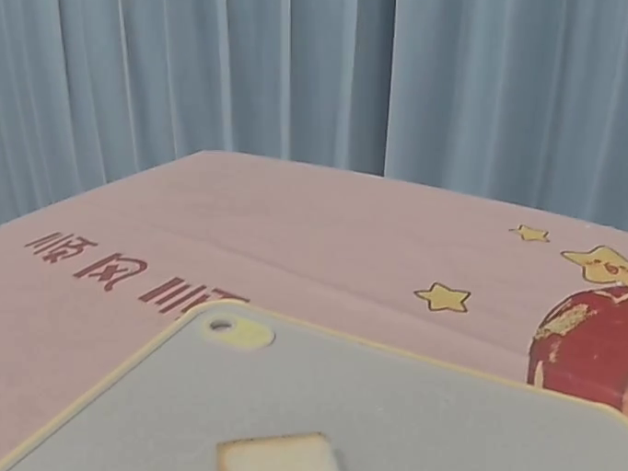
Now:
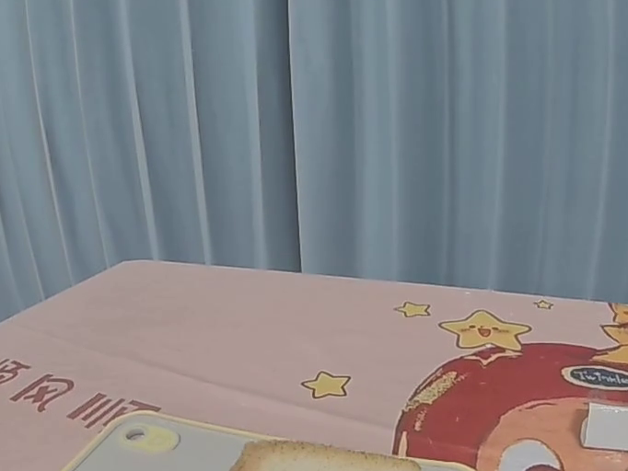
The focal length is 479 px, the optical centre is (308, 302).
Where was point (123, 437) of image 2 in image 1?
[206, 327]
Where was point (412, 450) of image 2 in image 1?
[550, 382]
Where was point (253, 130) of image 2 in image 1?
[349, 32]
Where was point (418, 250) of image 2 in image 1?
[511, 179]
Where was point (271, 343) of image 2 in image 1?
[375, 245]
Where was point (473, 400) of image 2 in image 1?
[610, 339]
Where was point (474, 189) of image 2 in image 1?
[581, 126]
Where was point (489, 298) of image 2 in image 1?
[611, 235]
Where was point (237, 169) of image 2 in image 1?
[326, 73]
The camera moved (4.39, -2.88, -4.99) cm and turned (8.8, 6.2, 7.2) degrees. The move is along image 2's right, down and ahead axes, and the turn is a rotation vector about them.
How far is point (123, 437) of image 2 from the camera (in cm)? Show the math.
In image 1: (206, 327)
Lens distortion: too large to triangulate
Depth ≈ 31.4 cm
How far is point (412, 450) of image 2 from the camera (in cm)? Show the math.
In image 1: (550, 382)
Lens distortion: too large to triangulate
Depth ≈ 29.2 cm
